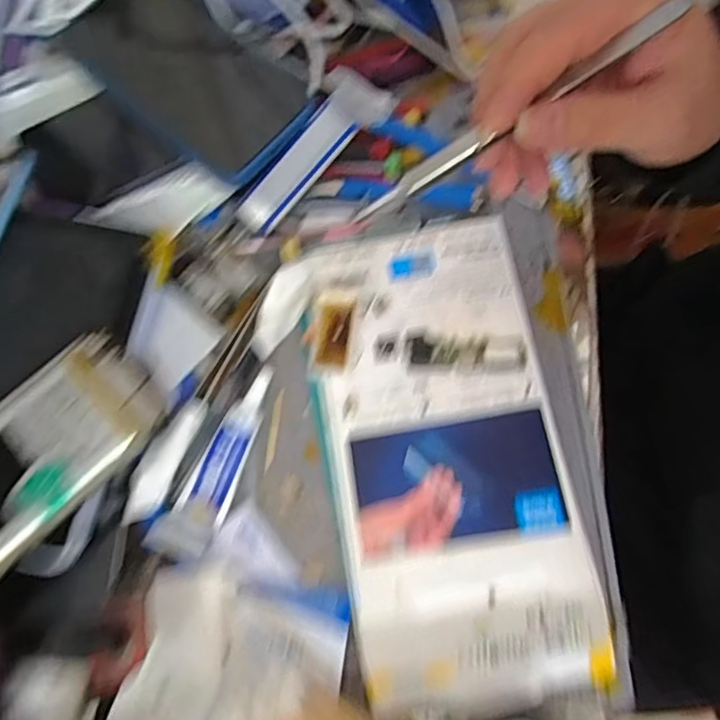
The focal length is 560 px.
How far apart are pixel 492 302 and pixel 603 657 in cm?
18.3

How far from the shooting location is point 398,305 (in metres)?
0.32

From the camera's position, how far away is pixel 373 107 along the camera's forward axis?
355mm

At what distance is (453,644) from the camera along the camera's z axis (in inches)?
10.59

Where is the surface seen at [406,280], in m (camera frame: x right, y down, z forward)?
(0.027, -0.046, 0.326)

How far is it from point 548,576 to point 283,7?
358mm

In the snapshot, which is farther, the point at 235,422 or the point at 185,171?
the point at 185,171

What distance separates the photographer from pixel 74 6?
39.0 cm

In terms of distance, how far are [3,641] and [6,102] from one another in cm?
32.9

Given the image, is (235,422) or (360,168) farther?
(360,168)

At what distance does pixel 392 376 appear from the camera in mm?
310

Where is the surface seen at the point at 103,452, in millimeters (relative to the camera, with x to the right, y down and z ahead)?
(-128, 46, 283)

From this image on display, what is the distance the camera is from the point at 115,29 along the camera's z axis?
15.08 inches

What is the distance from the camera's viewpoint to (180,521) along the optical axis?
303mm

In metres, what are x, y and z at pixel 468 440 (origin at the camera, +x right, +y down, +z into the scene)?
(0.057, 0.042, 0.297)

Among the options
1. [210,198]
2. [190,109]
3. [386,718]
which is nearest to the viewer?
[386,718]

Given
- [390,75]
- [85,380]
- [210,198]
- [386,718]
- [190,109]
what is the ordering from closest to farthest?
[386,718]
[85,380]
[210,198]
[390,75]
[190,109]

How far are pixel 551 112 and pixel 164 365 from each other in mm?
235

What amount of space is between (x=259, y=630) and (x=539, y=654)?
13.5 cm

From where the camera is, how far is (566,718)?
264 mm

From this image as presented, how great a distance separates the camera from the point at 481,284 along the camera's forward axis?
320 millimetres

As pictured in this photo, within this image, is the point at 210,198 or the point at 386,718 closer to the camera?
the point at 386,718

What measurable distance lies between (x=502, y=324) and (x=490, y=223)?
6.5 cm
